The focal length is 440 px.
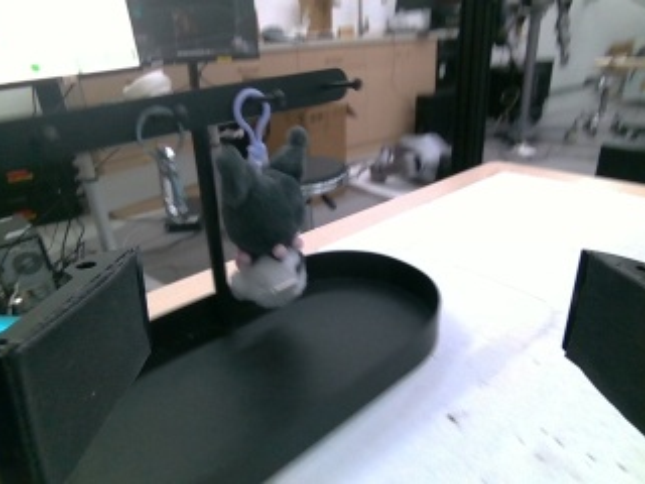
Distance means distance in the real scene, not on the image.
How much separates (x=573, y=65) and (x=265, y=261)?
193.91 inches

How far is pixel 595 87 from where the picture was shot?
13.673 ft

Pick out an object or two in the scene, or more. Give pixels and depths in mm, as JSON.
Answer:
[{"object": "black tray", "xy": [309, 372], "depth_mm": 316}, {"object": "hanging plush", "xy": [265, 228], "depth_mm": 303}]

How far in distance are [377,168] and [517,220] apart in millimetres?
2303

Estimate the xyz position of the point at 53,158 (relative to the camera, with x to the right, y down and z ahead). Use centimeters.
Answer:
(-14.5, -4.5, 23.1)

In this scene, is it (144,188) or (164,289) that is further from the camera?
(144,188)

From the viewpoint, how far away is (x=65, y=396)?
0.062 meters

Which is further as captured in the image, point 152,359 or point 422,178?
point 422,178

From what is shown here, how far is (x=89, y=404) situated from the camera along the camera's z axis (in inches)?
2.71

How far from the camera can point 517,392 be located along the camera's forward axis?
0.290m

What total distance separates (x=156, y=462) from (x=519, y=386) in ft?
0.771

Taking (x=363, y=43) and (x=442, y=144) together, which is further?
(x=363, y=43)

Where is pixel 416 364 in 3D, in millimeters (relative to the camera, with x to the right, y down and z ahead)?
(66, 87, 312)

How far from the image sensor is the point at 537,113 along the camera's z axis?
13.308ft

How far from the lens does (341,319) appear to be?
0.372 m

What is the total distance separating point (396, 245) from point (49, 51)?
58.29 inches

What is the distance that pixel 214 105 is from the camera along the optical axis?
0.931 ft

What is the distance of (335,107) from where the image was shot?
236.4cm
